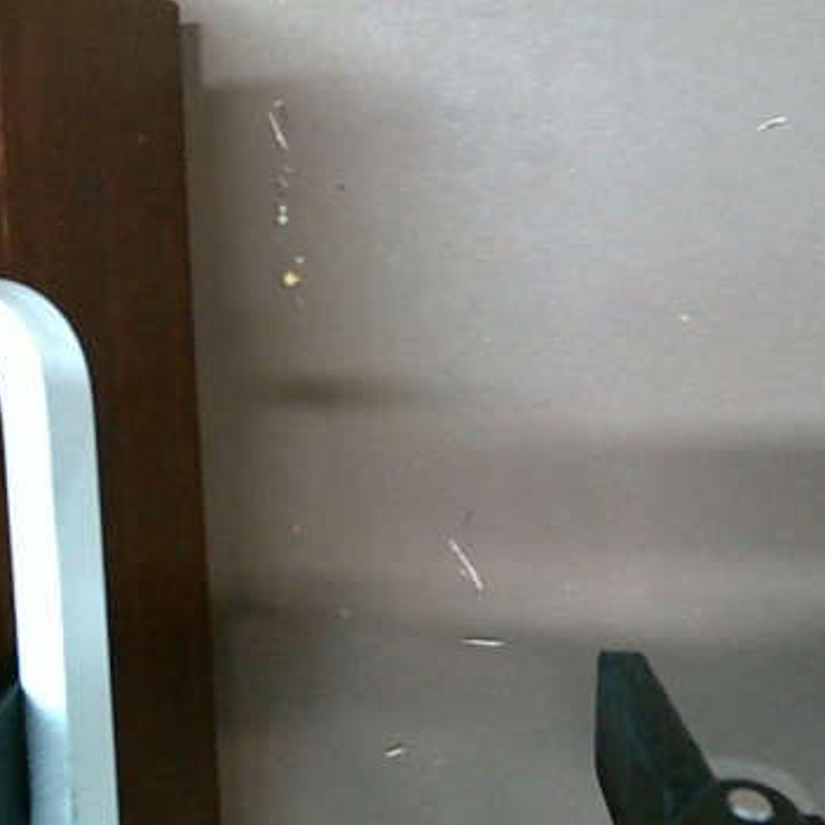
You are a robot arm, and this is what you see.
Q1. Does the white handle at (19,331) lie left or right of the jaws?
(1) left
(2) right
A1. (1)

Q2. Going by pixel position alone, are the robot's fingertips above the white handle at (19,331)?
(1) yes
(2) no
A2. (2)

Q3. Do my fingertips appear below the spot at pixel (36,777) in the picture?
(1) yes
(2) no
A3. (2)

